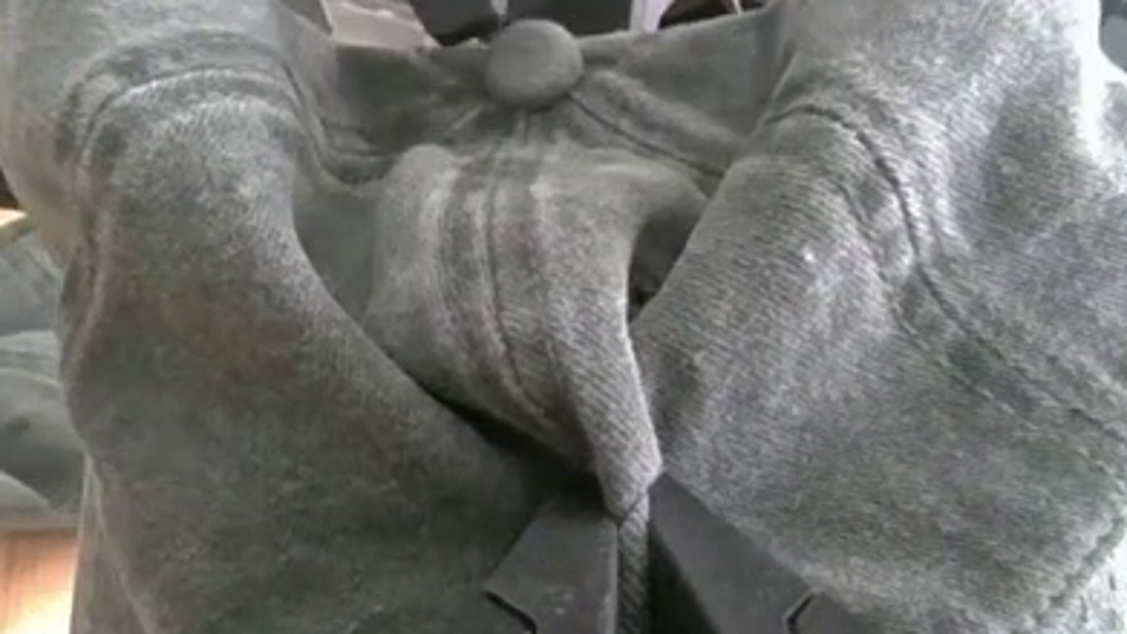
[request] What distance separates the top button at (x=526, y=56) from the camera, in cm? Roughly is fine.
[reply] Depth: 14 cm.
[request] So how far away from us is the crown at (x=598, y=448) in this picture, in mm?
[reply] It's about 97 mm away.
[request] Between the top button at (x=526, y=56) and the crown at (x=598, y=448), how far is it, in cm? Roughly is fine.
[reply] Roughly 7 cm.
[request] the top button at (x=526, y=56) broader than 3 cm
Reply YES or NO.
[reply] NO
